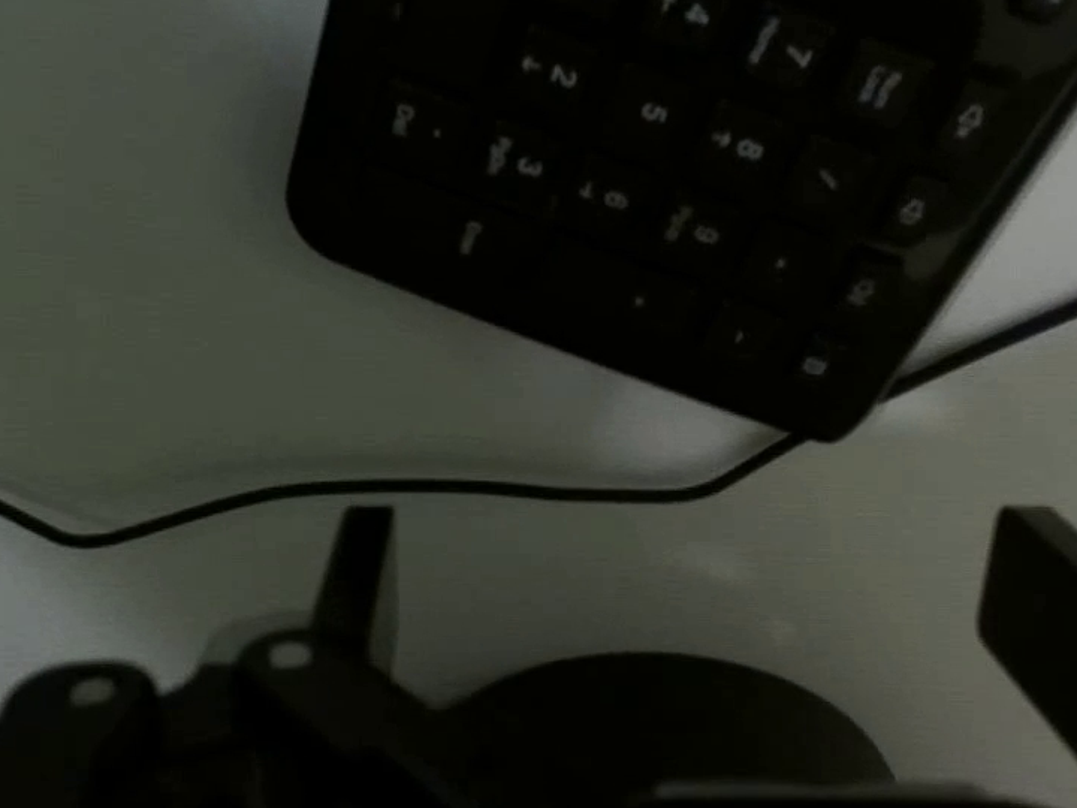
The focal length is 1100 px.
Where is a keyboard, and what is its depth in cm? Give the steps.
Position in the image: (687, 109)
Edge pixels: (292, 167), (1034, 167)
Span in the image = 1034 - 292 = 742 px
Real span ≈ 14.6 cm
Depth = focal length × real span / span in the image = 1100 × 14.6 / 742 = 21.6 cm
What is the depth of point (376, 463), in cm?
29.2
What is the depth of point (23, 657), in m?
0.350
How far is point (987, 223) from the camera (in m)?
0.216
